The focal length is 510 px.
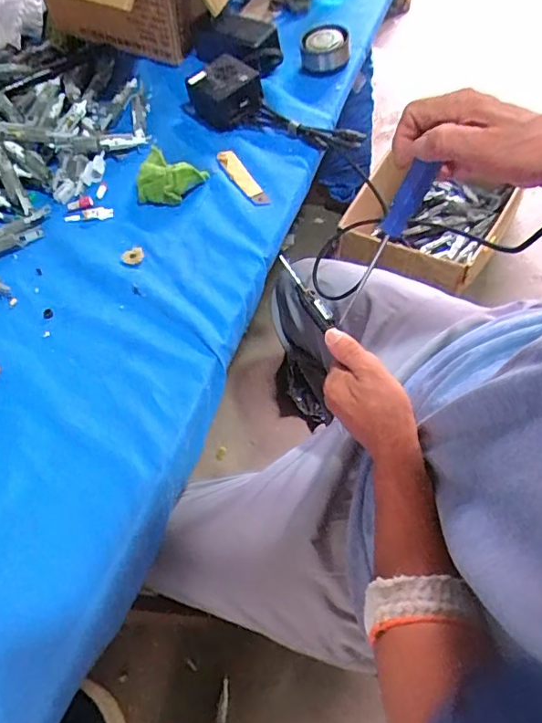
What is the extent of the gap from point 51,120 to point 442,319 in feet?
1.928

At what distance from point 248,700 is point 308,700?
10.8 centimetres

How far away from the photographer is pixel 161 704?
0.911m

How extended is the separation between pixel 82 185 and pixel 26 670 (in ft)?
1.767

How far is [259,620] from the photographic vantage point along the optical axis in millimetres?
514

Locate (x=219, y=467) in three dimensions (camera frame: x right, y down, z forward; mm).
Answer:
(-112, 232, 1109)

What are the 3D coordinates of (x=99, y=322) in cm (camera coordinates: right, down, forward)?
(-18.9, -4.3, 56.3)

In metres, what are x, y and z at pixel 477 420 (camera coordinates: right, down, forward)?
(0.151, 0.043, 0.372)

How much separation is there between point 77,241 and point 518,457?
542 millimetres

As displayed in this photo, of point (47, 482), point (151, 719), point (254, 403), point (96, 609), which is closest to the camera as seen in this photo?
point (96, 609)

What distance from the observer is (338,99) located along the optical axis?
0.672 meters

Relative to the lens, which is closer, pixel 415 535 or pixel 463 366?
pixel 415 535

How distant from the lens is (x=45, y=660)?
0.412 meters

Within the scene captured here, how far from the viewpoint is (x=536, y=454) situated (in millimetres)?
289

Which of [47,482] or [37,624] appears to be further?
[47,482]

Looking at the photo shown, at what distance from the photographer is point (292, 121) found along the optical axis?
2.094 ft

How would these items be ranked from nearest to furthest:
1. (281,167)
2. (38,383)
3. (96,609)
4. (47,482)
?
1. (96,609)
2. (47,482)
3. (38,383)
4. (281,167)

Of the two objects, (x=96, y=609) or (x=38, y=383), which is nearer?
(x=96, y=609)

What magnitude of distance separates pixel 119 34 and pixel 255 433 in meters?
0.772

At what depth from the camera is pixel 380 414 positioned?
44.4 cm

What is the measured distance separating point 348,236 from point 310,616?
86.8 centimetres

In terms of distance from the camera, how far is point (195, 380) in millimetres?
508

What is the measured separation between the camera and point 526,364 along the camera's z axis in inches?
13.22
